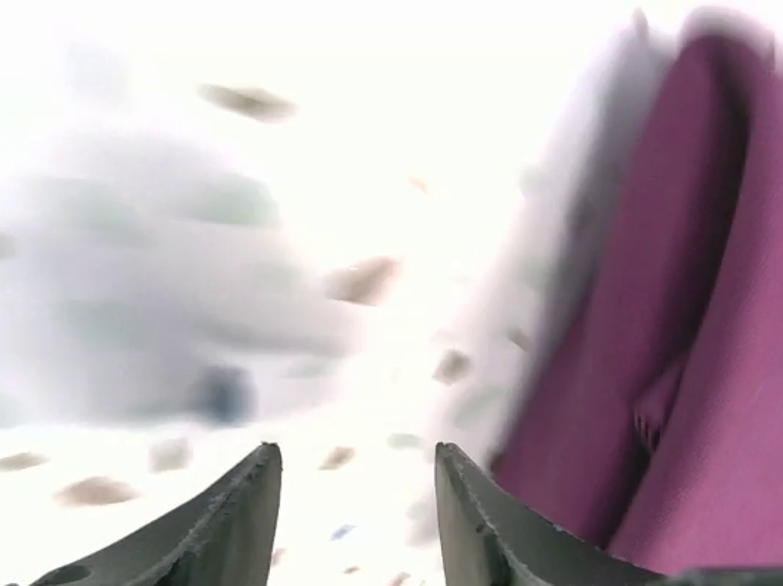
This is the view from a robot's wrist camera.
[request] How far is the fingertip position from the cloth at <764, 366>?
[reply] 0.112 m
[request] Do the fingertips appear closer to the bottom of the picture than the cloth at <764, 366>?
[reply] yes
